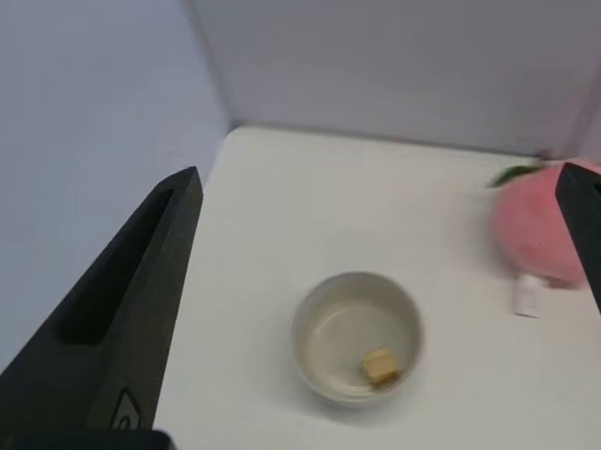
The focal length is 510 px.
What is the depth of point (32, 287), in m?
0.387
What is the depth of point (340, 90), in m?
0.565
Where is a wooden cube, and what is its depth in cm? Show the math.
Location: (381, 366)
Endpoints: (371, 351), (388, 385)
Span in the image = √((388 - 371)² + (385 - 351)²) = 38 px
Physical span ≈ 3.2 cm
Distance = focal length · physical span / span in the image = 510 · 3.2 / 38 = 42.9 cm
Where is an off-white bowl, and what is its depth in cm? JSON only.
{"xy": [315, 315], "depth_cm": 46.8}
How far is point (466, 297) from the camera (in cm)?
49.4
